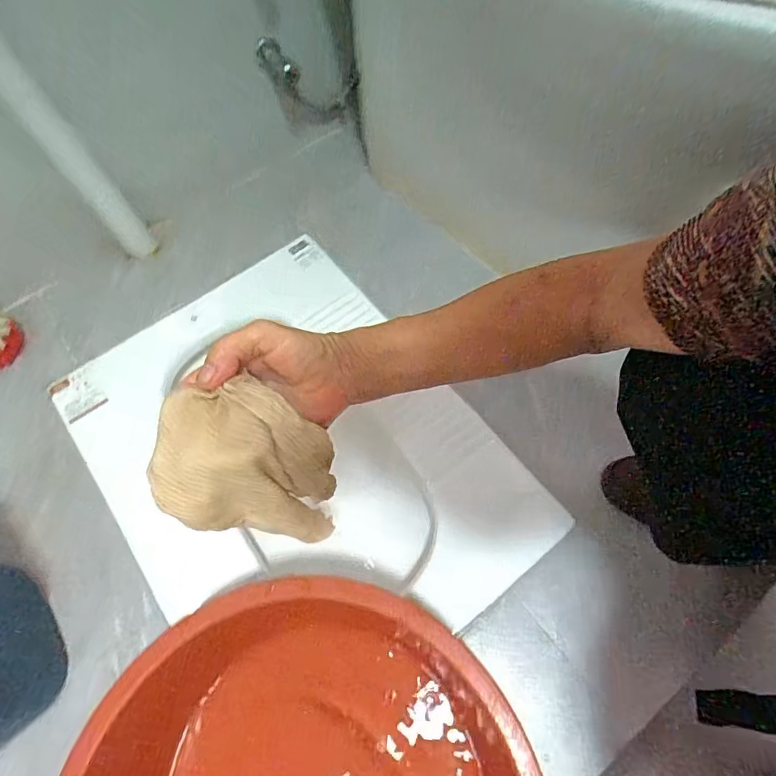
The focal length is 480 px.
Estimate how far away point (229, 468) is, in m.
0.289
